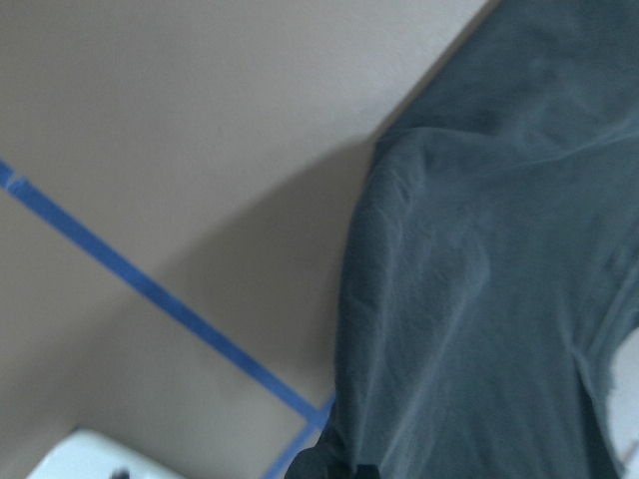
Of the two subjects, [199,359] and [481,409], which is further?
[481,409]

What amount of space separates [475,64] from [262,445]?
275 millimetres

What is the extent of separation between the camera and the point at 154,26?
8.93 inches

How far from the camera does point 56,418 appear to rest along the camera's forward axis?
0.781 ft

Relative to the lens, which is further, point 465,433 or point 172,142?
point 465,433

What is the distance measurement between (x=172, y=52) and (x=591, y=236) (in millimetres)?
325

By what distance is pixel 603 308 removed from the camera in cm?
37.9

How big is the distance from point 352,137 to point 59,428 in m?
0.23

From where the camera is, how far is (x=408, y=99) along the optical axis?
288 mm

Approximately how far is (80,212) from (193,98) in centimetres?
8.0

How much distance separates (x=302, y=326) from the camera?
0.29 m

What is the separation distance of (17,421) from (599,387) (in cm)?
42.1

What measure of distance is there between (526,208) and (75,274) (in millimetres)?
283

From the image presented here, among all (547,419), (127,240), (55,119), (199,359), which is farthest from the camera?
(547,419)

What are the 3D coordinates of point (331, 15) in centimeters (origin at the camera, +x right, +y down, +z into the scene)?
(0.7, -12.9, 26.4)

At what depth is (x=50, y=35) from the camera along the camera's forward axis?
0.21 m

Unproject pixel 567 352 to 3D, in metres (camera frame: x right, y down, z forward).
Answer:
(0.197, 0.088, 0.368)

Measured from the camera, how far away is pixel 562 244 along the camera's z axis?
35.0 centimetres

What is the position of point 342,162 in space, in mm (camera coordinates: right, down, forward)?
(14, -49, 282)

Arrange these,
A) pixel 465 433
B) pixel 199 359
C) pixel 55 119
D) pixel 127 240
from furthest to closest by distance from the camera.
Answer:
pixel 465 433
pixel 199 359
pixel 127 240
pixel 55 119

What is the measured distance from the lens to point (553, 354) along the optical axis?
0.36 meters

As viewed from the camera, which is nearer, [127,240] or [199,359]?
[127,240]

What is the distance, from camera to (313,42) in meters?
0.26
